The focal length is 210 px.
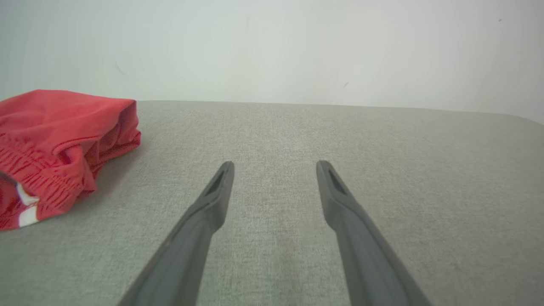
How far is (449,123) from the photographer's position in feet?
1.17

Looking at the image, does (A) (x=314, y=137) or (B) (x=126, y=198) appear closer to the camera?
(B) (x=126, y=198)

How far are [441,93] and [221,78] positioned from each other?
0.62m

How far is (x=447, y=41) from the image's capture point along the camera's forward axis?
0.50 meters

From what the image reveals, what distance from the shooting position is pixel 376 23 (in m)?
0.47

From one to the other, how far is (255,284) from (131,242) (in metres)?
0.10

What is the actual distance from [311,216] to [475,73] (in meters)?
0.72

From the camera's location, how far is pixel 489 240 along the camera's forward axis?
0.17 meters

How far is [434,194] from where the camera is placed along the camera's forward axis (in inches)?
8.13

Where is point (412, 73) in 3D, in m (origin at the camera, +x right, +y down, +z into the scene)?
(0.380, -0.238, 0.541)

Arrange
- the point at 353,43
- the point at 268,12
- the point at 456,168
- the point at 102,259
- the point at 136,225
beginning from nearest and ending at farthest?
the point at 102,259 < the point at 136,225 < the point at 456,168 < the point at 268,12 < the point at 353,43

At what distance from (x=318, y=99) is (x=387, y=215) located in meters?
0.44

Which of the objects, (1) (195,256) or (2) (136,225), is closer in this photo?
(1) (195,256)

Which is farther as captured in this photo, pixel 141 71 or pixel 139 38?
pixel 141 71

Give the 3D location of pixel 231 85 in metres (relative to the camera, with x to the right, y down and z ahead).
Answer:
(-0.104, -0.197, 0.528)

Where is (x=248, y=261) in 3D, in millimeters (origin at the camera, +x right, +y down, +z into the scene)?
(-17, 74, 150)

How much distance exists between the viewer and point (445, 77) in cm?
55.3

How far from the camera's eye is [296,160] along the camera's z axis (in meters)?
0.23

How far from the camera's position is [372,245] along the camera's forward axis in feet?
0.21

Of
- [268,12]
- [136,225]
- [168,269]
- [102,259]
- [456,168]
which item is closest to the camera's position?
[168,269]

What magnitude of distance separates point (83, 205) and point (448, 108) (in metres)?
0.85

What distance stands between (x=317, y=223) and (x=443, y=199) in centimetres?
13.9

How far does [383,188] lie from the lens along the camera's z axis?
20.8 centimetres
